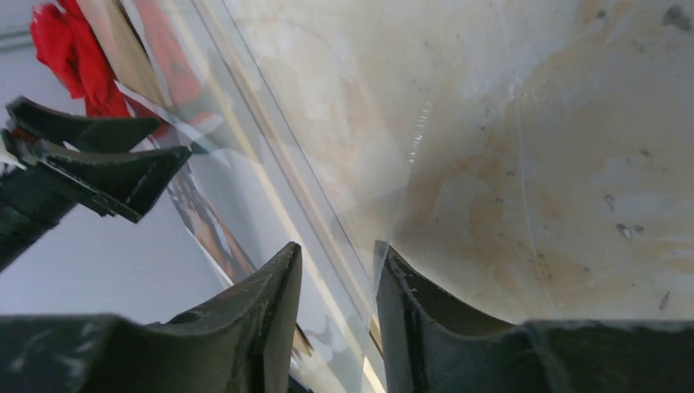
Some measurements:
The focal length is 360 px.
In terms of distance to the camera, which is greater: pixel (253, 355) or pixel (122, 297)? Pixel (122, 297)
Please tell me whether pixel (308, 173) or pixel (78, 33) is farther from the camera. Pixel (78, 33)
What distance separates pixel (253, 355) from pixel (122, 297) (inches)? 30.5 in
